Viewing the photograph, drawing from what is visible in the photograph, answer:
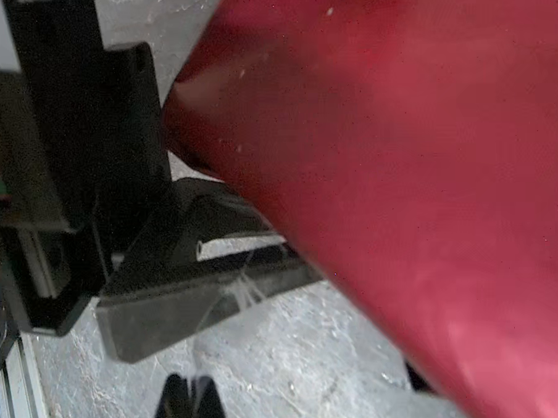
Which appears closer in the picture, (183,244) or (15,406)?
(183,244)

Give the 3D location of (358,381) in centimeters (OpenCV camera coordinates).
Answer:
(2.5, 5.4, 15.6)

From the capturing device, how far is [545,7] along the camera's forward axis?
7.0 cm

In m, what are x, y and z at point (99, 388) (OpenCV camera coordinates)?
(-0.108, 0.100, 0.242)

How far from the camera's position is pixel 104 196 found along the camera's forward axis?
0.111 metres

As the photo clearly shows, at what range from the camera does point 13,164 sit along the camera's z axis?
0.085 meters

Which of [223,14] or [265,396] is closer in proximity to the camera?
[223,14]

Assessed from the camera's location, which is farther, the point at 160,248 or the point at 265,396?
the point at 265,396

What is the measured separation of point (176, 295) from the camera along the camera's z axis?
10.4 cm

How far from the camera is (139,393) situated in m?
0.220

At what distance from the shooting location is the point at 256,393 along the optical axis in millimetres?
179

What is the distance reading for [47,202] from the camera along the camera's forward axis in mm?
90

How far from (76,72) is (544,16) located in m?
0.093

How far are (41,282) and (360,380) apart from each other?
109mm

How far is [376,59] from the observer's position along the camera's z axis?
82mm

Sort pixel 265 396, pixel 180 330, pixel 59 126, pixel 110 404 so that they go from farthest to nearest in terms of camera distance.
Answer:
pixel 110 404 > pixel 265 396 > pixel 180 330 > pixel 59 126

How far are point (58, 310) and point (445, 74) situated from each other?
109 mm

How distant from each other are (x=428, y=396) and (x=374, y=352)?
0.061 ft

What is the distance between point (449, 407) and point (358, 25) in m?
0.108

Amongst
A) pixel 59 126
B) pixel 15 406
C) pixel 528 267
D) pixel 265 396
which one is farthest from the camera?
pixel 15 406

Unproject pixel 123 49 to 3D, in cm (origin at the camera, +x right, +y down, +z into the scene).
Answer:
(-4.9, -4.6, 11.8)

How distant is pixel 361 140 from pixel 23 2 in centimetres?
7.1

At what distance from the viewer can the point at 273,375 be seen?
0.176 metres
